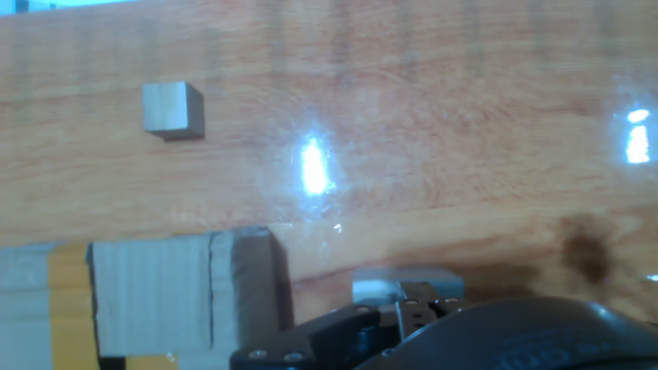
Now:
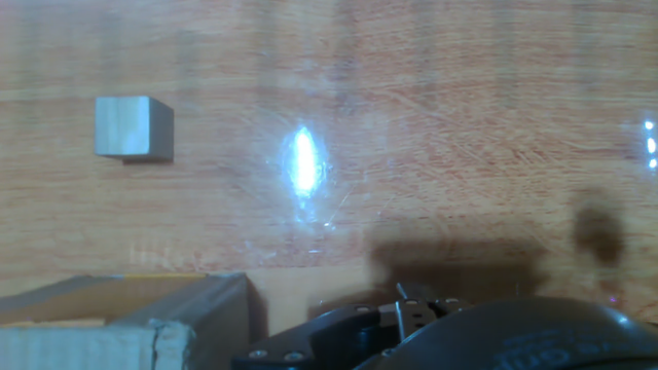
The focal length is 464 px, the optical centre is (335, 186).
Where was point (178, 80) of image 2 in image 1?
[205, 71]
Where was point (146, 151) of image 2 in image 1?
[185, 125]
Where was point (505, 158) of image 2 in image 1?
[476, 120]
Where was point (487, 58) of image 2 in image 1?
[458, 38]
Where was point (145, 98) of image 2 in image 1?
[182, 83]
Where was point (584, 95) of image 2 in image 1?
[540, 63]
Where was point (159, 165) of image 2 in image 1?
[194, 141]
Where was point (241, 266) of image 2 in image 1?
[264, 221]
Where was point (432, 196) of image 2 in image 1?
[418, 154]
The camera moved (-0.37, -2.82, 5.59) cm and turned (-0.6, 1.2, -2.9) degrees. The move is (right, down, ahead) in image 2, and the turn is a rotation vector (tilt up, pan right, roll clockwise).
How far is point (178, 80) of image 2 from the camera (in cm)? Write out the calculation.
Same point in image 1: (205, 71)
Lens distortion: small
Without the rotation = (205, 71) rotated by (0.6, -1.2, 2.9) degrees = (200, 58)
Disparity in x = 200 - 178 = 22 px
Pixels from centre = 200 - 335 = -135 px
Depth = (focal length * move right - pixels from centre * move ahead) / disparity = (464 * (-0.37) - (-135) * 5.59) / 22 = (-171.68 - (-754.65)) / 22 = 582.97 / 22 = 26.5 cm
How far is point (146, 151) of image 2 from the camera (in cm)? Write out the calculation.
Same point in image 1: (185, 125)
Lens distortion: small
Without the rotation = (185, 125) rotated by (0.6, -1.2, 2.9) degrees = (177, 112)
Disparity in y = 112 - 151 = -39 px
Pixels from centre = 112 - 186 = -74 px
Depth = (focal length * move down - pixels from centre * move ahead) / disparity = (464 * (-2.82) - (-74) * 5.59) / (-39) = (-1308.48 - (-413.66)) / (-39) = -894.82 / (-39) = 22.9 cm
